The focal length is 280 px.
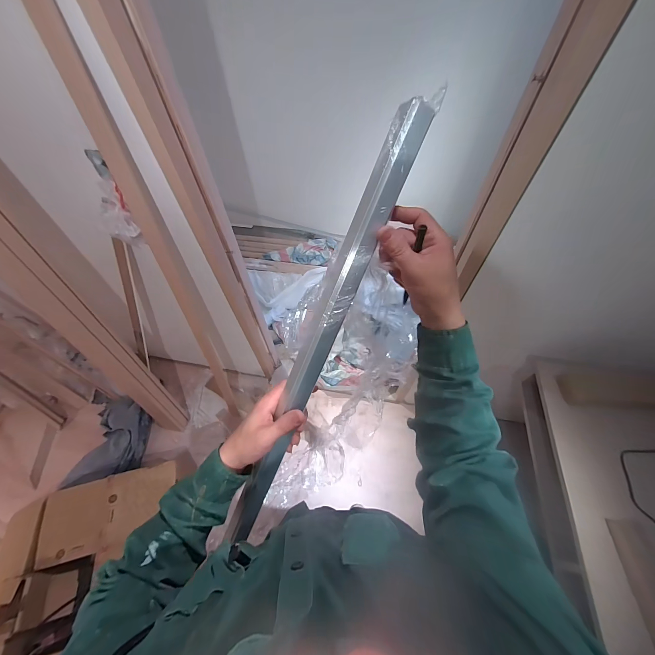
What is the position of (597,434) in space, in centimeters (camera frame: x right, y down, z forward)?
(69.5, 27.6, 71.5)

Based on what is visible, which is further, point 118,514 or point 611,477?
point 118,514

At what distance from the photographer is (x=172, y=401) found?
52.25 inches

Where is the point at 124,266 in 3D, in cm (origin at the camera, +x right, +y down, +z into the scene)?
(-65.2, -19.6, 89.3)

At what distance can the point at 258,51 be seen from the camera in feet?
4.584

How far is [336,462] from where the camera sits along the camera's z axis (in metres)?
1.314

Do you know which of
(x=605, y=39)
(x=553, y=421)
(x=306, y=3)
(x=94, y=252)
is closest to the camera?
(x=605, y=39)

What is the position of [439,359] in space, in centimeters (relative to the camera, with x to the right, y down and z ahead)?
(13.9, 3.9, 34.5)

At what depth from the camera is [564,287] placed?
100.2cm

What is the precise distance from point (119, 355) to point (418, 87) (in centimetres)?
182.9

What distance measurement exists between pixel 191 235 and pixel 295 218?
4.406 ft

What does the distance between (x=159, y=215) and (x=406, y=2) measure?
4.628 ft

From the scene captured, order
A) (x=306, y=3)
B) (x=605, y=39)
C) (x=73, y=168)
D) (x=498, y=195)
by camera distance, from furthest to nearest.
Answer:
(x=306, y=3)
(x=73, y=168)
(x=498, y=195)
(x=605, y=39)

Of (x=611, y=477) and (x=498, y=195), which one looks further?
(x=611, y=477)

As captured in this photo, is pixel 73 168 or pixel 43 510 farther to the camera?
pixel 43 510

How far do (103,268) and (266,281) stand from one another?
0.938 m

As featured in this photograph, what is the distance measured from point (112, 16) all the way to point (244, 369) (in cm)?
136.6

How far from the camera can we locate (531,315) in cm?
112.8

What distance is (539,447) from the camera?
2.709 ft

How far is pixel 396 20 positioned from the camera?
1.241 meters

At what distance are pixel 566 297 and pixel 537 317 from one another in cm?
12.9

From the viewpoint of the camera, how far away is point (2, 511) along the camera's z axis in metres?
1.191

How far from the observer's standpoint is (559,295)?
1.020m
